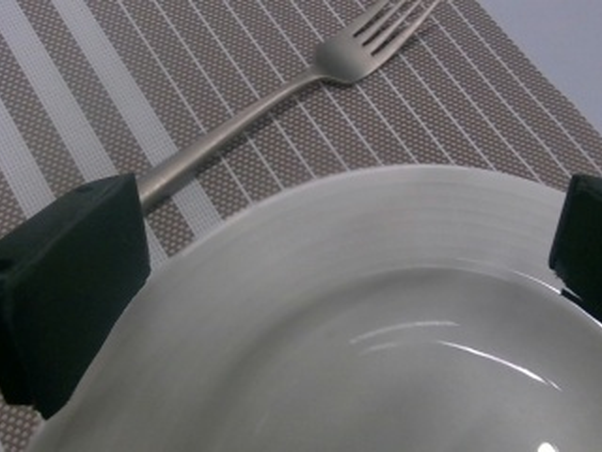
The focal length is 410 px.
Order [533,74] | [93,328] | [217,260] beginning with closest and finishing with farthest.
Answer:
[93,328]
[217,260]
[533,74]

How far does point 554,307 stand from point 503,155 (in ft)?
0.220

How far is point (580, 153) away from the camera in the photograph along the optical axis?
0.535 feet

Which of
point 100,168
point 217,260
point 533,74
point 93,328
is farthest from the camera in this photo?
point 533,74

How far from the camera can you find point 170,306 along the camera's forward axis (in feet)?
0.344

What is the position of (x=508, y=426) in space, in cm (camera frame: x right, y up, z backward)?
(6.6, -6.4, -12.6)

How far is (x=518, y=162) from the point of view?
159 mm

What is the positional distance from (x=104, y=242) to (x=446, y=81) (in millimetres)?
148

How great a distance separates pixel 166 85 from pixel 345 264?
10.0 centimetres

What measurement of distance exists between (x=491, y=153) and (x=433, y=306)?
2.89 inches

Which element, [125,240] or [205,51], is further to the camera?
[205,51]

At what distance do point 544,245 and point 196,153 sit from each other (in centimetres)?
12.0

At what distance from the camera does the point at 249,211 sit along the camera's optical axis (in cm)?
11.1

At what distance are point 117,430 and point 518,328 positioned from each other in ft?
0.382

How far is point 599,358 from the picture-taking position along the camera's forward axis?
11.9 centimetres

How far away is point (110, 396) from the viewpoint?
9.9 cm

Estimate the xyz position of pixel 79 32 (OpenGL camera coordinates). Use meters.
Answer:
(-0.086, 0.075, -0.161)

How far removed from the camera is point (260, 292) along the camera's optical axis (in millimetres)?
111

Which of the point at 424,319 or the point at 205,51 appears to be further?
the point at 205,51

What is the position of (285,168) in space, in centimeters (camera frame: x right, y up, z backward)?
(-0.6, 2.1, -15.1)

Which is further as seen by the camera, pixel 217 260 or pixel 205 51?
pixel 205 51

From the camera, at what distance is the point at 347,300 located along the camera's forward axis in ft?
0.387

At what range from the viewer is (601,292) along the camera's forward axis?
7.6 cm
